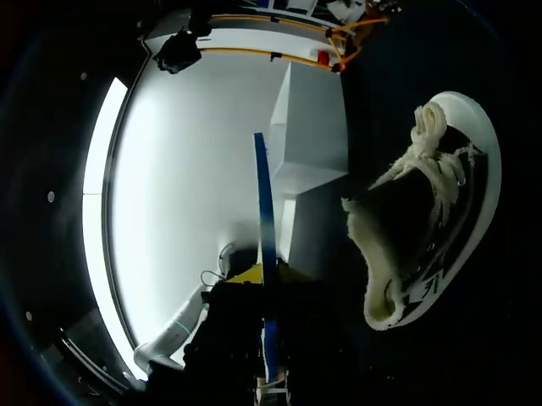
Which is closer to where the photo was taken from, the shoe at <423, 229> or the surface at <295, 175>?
The shoe at <423, 229>.
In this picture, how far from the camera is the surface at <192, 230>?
147.7 centimeters.
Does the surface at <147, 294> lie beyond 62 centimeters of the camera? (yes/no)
Yes.
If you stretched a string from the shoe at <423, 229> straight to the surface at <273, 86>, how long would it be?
194.9 centimeters.
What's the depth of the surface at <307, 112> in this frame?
34.1 centimeters.
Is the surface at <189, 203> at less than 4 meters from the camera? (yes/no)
Yes.
